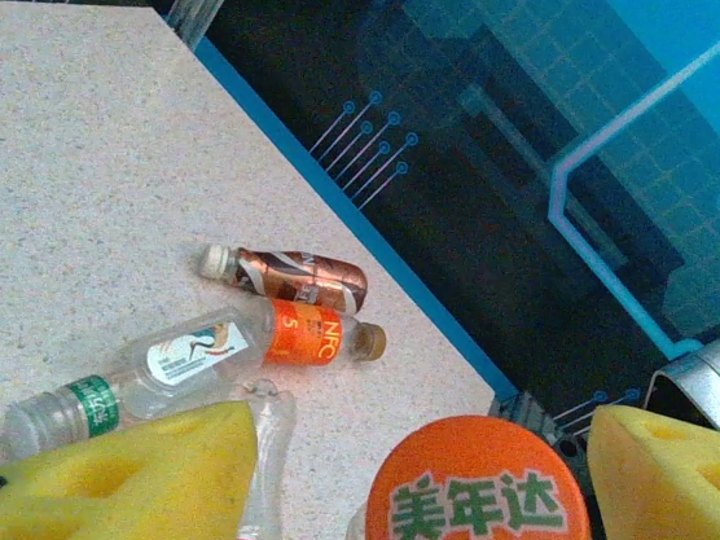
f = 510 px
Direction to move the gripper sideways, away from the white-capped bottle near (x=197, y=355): right.
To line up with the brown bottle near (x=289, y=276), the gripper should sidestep left.
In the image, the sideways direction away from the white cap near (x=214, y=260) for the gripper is right.
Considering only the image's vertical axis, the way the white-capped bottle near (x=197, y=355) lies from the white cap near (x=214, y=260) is down.
